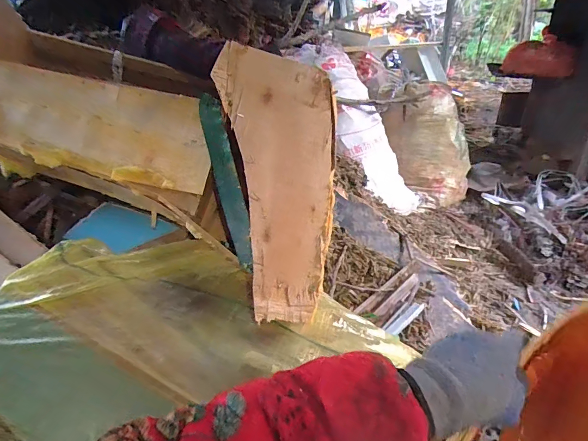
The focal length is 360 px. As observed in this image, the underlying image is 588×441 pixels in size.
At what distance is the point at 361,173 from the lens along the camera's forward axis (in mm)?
1254

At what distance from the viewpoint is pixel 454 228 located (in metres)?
1.418

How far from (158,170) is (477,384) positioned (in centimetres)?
70.4

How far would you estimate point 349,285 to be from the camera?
986mm

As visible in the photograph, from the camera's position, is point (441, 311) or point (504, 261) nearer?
point (441, 311)

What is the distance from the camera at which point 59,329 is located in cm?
63.0

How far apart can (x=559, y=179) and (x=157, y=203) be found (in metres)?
1.698

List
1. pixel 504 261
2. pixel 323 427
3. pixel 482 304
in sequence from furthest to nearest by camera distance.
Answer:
pixel 504 261 > pixel 482 304 > pixel 323 427

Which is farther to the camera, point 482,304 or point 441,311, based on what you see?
point 482,304

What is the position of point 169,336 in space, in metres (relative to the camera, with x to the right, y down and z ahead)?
(-0.230, 0.214, 0.669)

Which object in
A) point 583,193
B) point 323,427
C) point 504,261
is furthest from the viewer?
point 583,193

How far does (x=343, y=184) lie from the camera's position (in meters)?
1.223

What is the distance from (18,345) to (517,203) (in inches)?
64.30

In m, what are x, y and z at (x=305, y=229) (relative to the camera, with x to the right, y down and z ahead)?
(0.023, 0.018, 0.716)

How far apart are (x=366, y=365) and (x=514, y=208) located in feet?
4.530

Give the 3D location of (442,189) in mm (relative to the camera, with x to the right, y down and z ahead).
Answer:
(650, -137, 1548)

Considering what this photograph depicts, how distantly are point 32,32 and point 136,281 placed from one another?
2.826ft

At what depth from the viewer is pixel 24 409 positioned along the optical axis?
64.8 centimetres

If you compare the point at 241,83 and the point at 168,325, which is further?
the point at 241,83

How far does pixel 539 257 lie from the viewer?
134.4cm

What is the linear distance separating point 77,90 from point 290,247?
592mm

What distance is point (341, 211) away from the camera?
110.4 centimetres

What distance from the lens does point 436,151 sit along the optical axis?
4.940 feet
